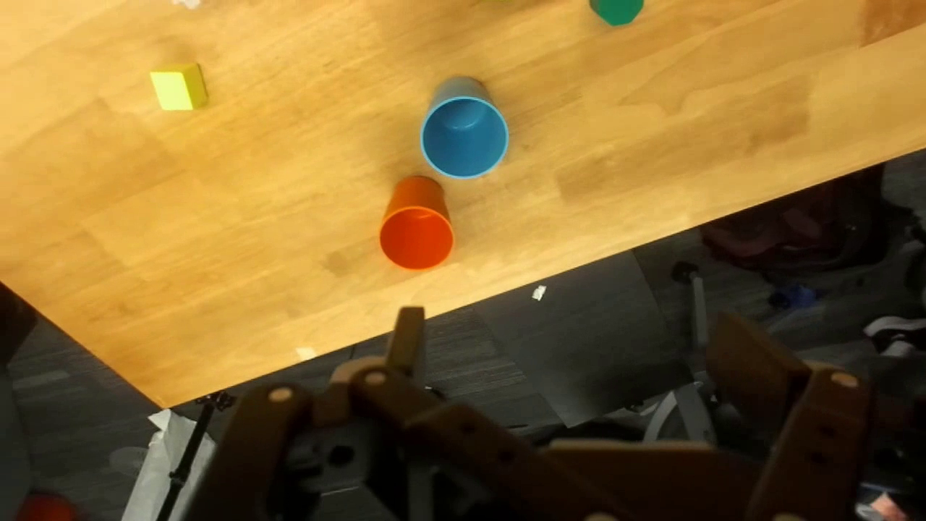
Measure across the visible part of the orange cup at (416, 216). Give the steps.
True span ≈ 9.9 cm
Edge pixels: (416, 176), (416, 270)
Span in pixels = 270 - 176 = 94 px
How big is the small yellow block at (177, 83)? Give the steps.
True span ≈ 3.8 cm
Edge pixels: (174, 66), (184, 109)
Span in pixels = sqrt((184 - 174)^2 + (109 - 66)^2) = 44 px
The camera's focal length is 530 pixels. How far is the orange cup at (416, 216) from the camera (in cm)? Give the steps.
Distance from the camera = focal length * true span / span in pixels = 530 * 9.9 / 94 = 55.8 cm
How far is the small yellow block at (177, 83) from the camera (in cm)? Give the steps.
Distance from the camera = focal length * true span / span in pixels = 530 * 3.8 / 44 = 45.8 cm
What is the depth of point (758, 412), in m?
0.13
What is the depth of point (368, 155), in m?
0.56
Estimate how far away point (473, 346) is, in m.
1.76
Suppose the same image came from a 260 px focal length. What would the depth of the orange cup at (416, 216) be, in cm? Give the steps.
Distance from the camera = focal length * true span / span in pixels = 260 * 9.9 / 94 = 27.4 cm
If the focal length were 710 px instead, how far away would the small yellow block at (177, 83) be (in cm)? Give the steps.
Distance from the camera = focal length * true span / span in pixels = 710 * 3.8 / 44 = 61.3 cm
